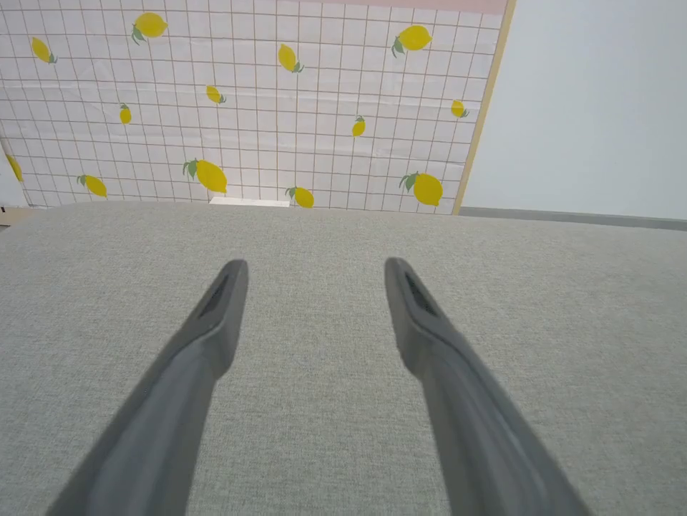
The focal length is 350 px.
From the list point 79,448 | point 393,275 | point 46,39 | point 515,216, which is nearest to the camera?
point 393,275

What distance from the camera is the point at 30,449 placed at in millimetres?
168

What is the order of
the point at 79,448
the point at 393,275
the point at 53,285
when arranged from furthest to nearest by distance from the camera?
1. the point at 53,285
2. the point at 79,448
3. the point at 393,275

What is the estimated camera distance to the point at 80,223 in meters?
0.365

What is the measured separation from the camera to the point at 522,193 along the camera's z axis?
1.169 m

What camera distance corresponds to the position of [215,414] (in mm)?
198

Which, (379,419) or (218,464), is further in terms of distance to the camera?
(379,419)

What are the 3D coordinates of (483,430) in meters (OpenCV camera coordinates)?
(0.023, 0.029, 0.061)

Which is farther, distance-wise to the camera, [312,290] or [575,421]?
[312,290]

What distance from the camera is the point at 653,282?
1.185 ft

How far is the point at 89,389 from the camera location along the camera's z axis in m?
0.199

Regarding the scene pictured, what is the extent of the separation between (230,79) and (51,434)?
0.806 meters

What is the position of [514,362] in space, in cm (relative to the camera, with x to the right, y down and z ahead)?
(11.5, 7.1, 25.1)

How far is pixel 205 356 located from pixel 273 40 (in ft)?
2.798

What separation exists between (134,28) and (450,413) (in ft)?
3.169

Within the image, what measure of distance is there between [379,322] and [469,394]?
205 millimetres

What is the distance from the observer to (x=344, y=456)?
189 millimetres

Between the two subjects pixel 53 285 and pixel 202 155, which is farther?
pixel 202 155

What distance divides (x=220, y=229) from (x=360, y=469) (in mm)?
275

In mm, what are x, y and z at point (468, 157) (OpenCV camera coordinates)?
(321, -261, 931)

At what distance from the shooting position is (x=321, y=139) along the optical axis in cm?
87.6

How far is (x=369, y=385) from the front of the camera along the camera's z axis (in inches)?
8.83

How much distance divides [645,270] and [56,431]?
51.7cm
